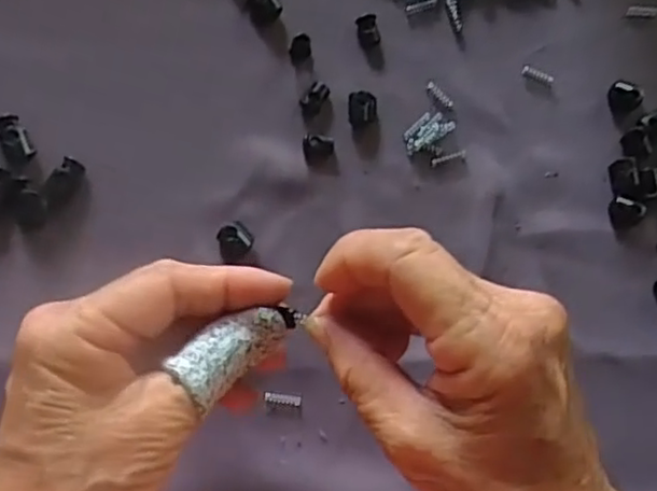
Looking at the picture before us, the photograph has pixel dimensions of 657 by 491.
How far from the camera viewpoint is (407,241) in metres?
0.221

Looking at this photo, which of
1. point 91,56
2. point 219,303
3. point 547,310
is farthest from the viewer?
point 91,56

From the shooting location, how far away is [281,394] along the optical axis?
1.030 feet

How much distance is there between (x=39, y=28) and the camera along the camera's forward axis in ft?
1.058

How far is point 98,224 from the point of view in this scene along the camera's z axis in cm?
31.7

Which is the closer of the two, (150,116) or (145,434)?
(145,434)

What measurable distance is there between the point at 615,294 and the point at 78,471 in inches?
9.57

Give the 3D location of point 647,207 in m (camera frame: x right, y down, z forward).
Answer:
(0.149, -0.018, 0.340)

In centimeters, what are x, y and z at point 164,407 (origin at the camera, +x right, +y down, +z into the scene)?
(-5.2, 5.1, 23.0)

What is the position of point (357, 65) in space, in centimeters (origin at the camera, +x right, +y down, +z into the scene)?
(1.3, -8.4, 33.9)

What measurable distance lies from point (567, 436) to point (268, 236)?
15.8cm

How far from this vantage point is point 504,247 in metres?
0.336

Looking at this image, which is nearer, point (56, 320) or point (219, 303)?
point (56, 320)

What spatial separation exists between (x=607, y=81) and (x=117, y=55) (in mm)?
229

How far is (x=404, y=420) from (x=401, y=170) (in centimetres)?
14.1

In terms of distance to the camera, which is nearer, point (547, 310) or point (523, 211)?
point (547, 310)

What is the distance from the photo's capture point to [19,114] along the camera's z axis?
0.314 meters

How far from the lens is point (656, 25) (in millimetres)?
357

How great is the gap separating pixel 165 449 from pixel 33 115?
6.57 inches

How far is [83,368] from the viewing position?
22.4cm

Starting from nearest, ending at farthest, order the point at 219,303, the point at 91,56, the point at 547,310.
the point at 547,310, the point at 219,303, the point at 91,56

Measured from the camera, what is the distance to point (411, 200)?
1.090 ft

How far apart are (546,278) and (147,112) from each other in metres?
0.196
